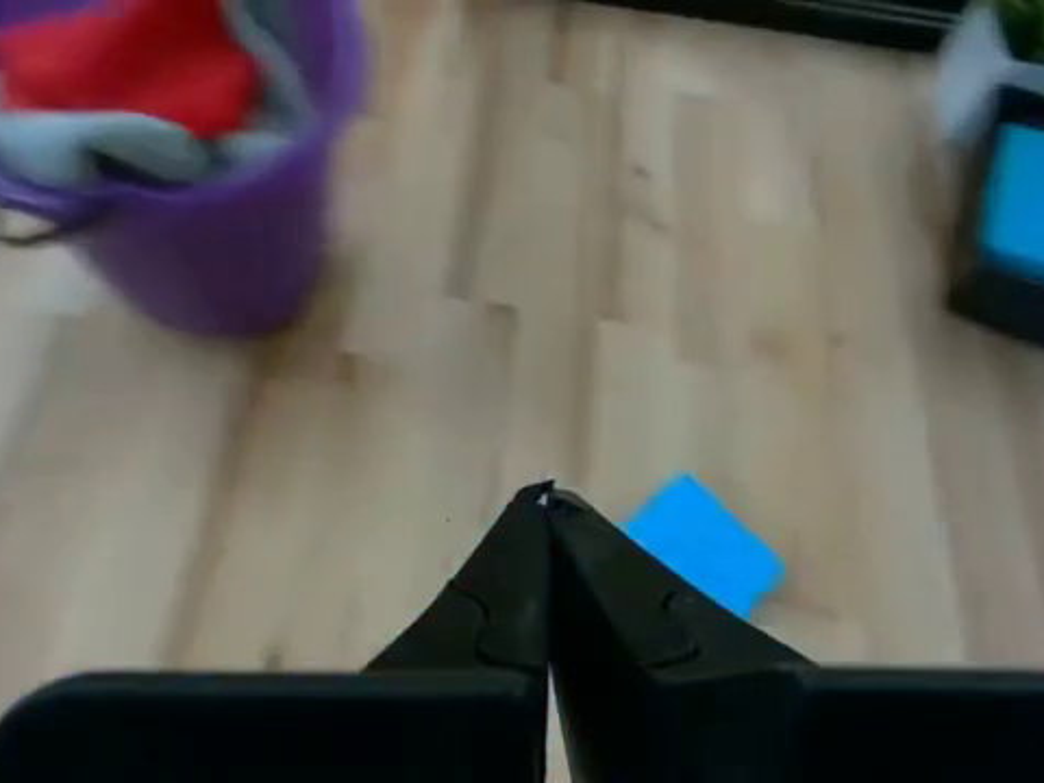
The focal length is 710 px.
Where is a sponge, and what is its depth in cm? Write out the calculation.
Location: (703, 542)
Edges: (651, 497), (767, 594)
Span in pixels = √((767 - 651)² + (594 - 497)²) = 151 px
True span ≈ 6.3 cm
Distance from the camera = focal length · true span / span in pixels = 710 · 6.3 / 151 = 29.6 cm
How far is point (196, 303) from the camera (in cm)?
30.8
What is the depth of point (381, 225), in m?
0.396
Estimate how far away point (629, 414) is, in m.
0.354
